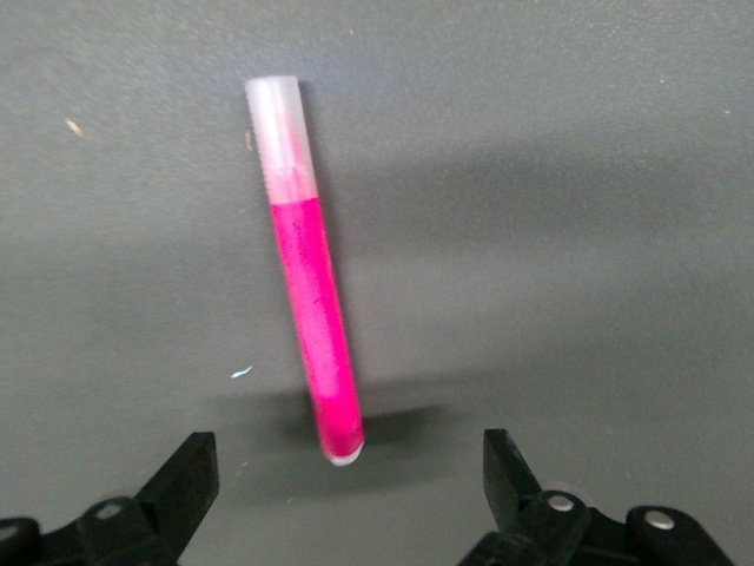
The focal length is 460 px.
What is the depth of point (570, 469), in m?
0.188
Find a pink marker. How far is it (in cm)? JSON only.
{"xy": [312, 308], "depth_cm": 15.1}
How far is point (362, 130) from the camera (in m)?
0.146
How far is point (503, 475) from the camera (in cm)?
12.4
